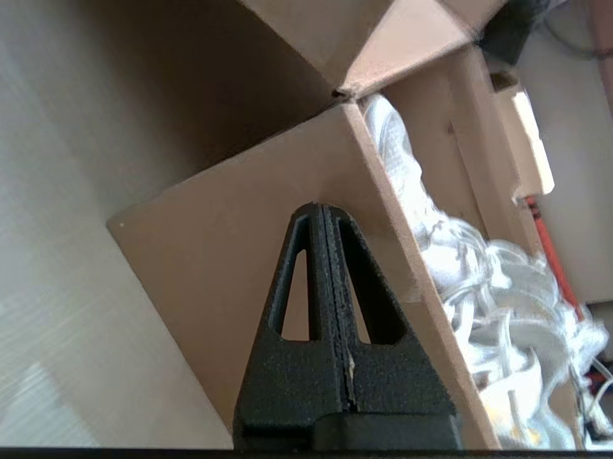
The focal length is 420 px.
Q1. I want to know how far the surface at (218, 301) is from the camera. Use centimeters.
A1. Looks like 18.4 centimeters.

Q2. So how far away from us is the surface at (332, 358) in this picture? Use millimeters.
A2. Roughly 79 millimeters from the viewpoint.

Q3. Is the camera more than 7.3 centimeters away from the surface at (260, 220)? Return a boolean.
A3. True

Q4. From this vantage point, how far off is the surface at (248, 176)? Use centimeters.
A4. 15.2 centimeters.

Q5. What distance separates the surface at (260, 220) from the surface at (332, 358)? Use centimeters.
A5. It's about 8.6 centimeters.

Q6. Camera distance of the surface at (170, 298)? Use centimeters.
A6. Looks like 19.7 centimeters.

